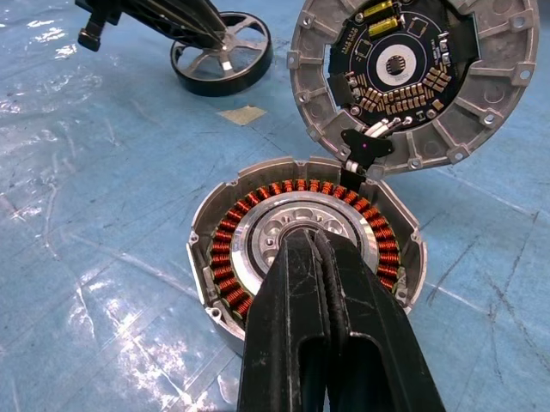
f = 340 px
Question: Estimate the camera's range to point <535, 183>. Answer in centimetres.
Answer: approximately 19 cm

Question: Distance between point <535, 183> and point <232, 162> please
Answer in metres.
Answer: approximately 0.18 m

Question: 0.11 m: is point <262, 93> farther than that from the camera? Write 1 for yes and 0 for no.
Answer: 1

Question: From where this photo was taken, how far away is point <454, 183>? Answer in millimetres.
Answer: approximately 196 mm

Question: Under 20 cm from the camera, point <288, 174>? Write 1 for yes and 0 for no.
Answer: 1

